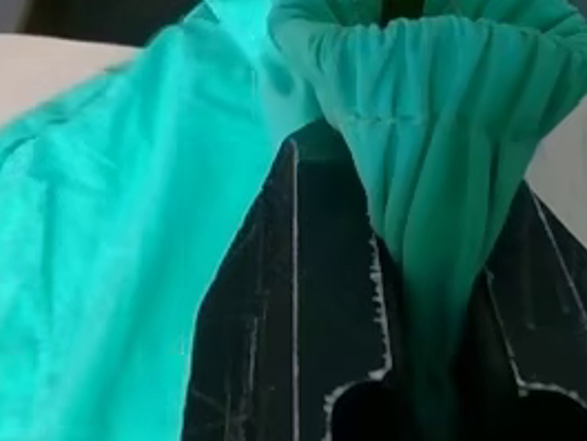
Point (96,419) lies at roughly 30 centimetres from the camera.
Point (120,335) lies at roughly 30 centimetres from the camera.
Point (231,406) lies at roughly 6 centimetres from the camera.
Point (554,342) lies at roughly 6 centimetres from the camera.
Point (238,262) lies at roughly 7 centimetres from the camera.
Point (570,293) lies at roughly 7 centimetres from the camera.
